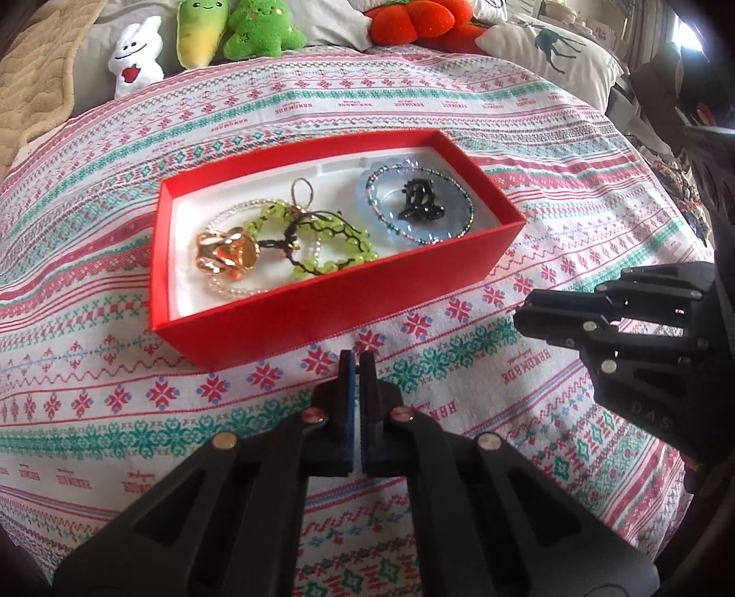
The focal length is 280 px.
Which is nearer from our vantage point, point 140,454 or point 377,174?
point 140,454

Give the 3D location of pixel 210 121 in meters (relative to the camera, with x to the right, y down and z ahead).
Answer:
(-0.160, -0.186, 0.242)

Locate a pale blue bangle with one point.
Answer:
(409, 230)

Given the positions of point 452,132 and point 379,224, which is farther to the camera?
point 452,132

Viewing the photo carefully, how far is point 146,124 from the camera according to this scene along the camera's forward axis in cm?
22.7

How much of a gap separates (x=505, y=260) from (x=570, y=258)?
0.235 feet

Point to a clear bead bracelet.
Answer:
(220, 289)

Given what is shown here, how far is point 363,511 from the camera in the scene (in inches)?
3.83

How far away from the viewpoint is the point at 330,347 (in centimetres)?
14.2

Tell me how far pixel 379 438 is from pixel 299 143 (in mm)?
148

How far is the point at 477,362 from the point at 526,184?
0.191m

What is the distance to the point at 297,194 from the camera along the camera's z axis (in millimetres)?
146

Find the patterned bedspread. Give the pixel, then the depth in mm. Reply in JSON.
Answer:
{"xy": [528, 151], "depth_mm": 281}

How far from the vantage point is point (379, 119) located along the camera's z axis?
26.8cm

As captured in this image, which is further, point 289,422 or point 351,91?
point 351,91

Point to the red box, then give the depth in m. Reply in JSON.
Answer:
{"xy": [330, 307], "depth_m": 0.118}

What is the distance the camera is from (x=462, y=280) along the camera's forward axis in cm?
15.7

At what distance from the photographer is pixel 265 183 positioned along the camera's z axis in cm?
14.5

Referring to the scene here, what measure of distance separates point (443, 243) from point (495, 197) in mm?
63

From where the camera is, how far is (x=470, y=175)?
0.503 ft

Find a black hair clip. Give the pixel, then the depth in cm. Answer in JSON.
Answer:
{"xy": [420, 202], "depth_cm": 13.9}

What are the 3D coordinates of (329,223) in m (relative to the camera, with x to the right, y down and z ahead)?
(-0.013, -0.032, 0.133)
